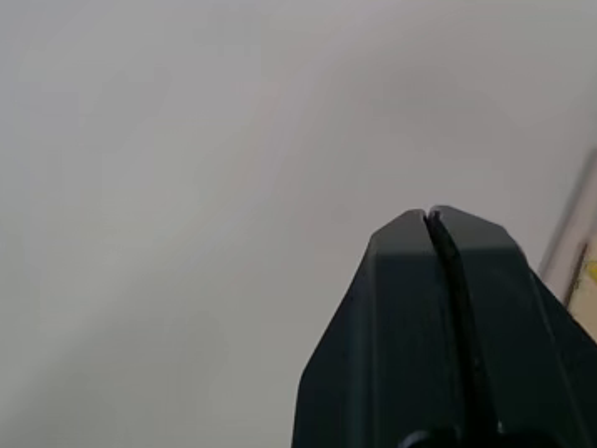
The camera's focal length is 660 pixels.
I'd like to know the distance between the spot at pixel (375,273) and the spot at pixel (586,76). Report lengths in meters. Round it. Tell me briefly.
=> The distance is about 0.24 m.
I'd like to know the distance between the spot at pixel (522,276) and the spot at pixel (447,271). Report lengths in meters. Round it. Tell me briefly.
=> The distance is about 0.01 m.
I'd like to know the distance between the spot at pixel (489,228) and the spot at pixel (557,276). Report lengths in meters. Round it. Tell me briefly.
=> The distance is about 0.14 m.
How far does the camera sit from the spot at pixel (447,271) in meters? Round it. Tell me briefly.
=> Estimated at 0.08 m.
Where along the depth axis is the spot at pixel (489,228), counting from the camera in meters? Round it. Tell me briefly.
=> Its depth is about 0.08 m.
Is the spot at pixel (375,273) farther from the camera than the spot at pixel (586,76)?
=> no
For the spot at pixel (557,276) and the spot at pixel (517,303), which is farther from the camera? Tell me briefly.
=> The spot at pixel (557,276) lies farther out.
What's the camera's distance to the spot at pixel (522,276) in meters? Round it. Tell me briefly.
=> Around 0.07 m.
